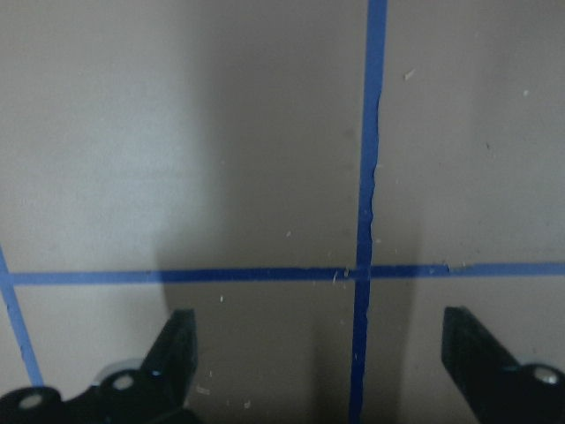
Checking: how far is the spot at pixel column 194, row 153 from the spot at pixel column 531, row 282 (m)? Round it. Format: JSON
=> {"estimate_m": 0.23}
Quick one: the spot at pixel column 435, row 281 or the spot at pixel column 494, row 373, which is farther out from the camera? Format: JSON
=> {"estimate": "spot at pixel column 435, row 281"}
In terms of distance from the camera, does the spot at pixel column 531, row 282 exceed the spot at pixel column 501, row 353? Format: JSON
=> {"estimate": true}
What's the distance from my viewpoint to the spot at pixel column 64, row 381 (m)? Round it. Format: JSON
=> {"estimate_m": 0.31}
So how far away from us is the spot at pixel column 351, row 389 in this picture (m)? Round it. Format: JSON
=> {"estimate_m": 0.31}
